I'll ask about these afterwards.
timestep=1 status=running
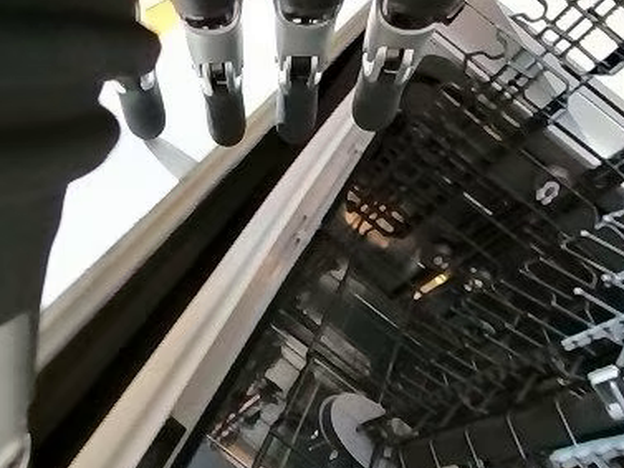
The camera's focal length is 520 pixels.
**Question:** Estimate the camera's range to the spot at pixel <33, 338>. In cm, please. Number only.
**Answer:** 6.6

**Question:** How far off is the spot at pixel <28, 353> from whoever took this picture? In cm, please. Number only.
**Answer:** 6.5

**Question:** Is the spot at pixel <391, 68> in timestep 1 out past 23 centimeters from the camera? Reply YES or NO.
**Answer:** NO

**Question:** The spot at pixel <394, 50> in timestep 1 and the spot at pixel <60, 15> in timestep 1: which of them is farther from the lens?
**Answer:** spot at pixel <394, 50> in timestep 1

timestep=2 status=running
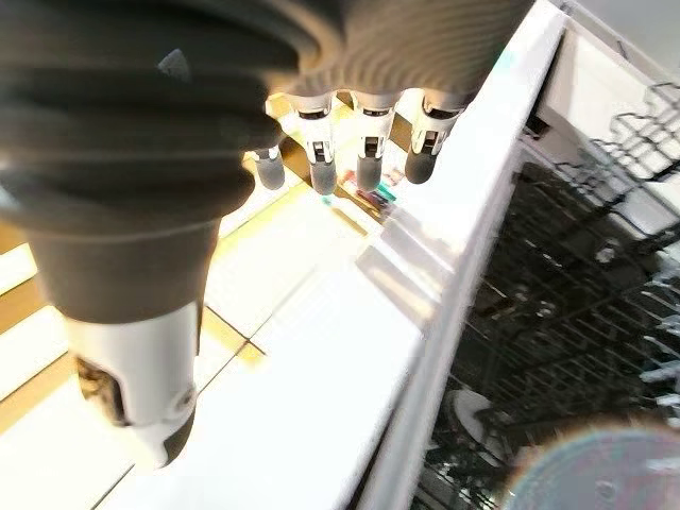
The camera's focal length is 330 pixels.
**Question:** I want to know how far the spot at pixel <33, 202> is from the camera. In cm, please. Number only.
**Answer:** 4.6

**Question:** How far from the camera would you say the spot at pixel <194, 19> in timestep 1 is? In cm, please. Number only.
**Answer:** 13.5

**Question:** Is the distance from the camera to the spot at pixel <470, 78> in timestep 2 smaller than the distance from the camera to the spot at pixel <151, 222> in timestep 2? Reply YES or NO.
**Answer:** NO

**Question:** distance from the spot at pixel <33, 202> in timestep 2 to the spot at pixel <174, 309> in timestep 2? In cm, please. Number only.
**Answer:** 2.7

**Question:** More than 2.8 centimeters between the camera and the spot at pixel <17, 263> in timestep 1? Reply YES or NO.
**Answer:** YES

